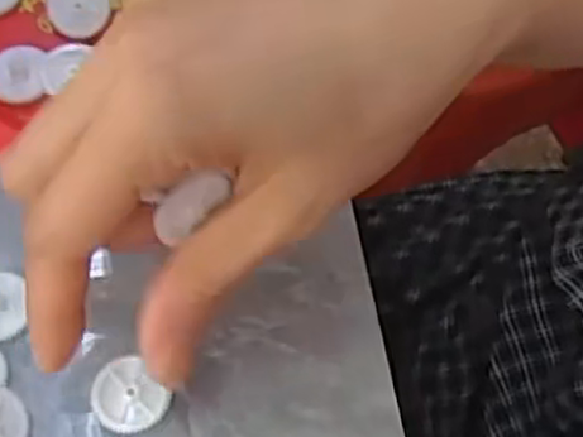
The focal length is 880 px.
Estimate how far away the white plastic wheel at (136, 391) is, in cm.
25.1
